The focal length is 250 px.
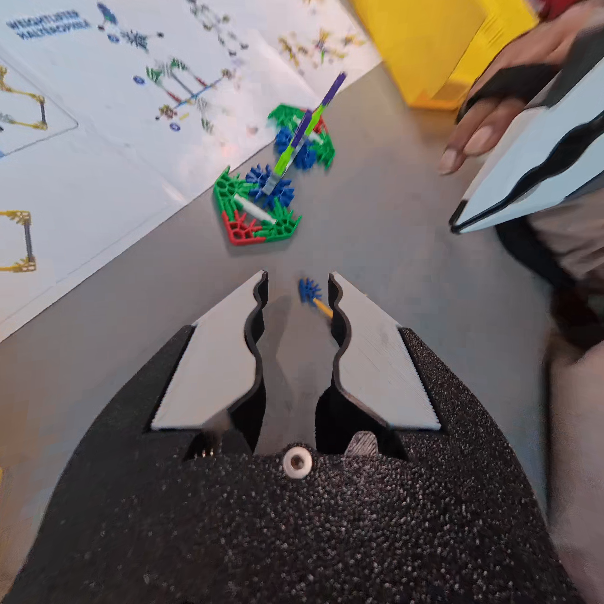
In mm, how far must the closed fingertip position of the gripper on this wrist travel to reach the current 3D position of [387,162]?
215

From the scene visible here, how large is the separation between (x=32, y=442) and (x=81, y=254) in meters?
0.09

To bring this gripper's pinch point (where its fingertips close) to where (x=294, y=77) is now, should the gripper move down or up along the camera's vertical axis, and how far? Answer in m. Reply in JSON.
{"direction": "up", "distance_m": 0.208}

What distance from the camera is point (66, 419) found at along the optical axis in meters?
0.12

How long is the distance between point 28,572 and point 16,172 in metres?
0.17

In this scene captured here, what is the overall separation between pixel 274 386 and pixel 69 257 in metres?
0.13

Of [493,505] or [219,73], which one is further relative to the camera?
[219,73]

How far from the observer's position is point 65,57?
0.509ft

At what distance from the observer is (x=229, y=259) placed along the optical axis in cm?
17.0

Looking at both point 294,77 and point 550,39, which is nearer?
point 550,39

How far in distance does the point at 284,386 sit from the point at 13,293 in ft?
0.47

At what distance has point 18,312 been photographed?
4.59 inches

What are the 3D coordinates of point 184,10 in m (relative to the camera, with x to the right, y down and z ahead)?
(-0.097, -0.240, 0.209)

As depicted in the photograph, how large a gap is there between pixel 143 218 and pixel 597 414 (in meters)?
0.43

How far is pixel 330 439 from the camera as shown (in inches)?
6.43

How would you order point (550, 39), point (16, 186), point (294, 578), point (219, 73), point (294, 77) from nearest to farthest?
point (294, 578) → point (16, 186) → point (550, 39) → point (219, 73) → point (294, 77)

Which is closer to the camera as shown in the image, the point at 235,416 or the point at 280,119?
the point at 235,416

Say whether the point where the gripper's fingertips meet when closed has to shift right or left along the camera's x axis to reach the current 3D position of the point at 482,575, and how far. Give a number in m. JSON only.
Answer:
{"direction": "right", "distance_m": 0.028}

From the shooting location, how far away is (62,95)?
5.85 inches

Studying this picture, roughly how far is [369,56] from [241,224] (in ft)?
1.09

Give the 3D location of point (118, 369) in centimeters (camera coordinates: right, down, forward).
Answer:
(-9.3, 3.4, 12.8)

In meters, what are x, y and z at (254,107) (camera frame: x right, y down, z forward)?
(-0.040, -0.166, 0.216)

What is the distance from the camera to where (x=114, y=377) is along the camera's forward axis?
12.6cm

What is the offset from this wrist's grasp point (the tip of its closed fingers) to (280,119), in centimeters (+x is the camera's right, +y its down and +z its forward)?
(-1.9, -14.2, 6.4)

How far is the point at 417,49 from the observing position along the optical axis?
0.30 m

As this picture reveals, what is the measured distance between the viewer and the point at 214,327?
0.310ft

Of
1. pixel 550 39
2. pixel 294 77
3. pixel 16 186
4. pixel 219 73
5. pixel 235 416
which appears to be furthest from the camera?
pixel 294 77
